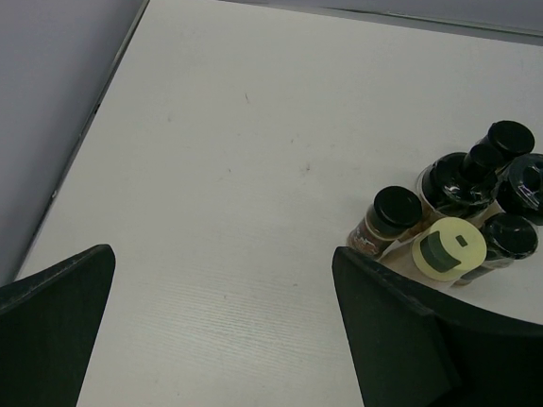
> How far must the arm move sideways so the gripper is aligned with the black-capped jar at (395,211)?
Right 5.4 inches.
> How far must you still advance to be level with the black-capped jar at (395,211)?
Roughly 4.5 inches.
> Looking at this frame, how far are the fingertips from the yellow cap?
Roughly 8.9 inches.
